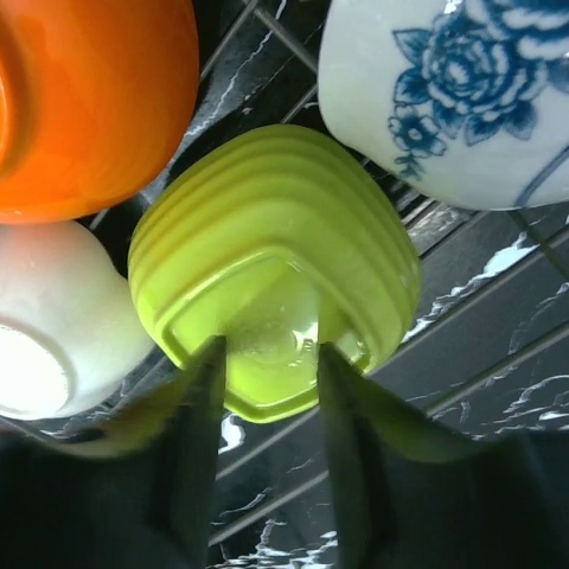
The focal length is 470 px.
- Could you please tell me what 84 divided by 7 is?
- 12
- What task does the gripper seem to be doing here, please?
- Picking up or placing dishware on a rack
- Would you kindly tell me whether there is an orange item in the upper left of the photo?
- Yes, there is a shiny orange item in the upper left.
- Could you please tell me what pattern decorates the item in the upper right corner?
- Blue flowers and leaves
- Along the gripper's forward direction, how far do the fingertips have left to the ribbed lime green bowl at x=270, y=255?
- 1.1 cm
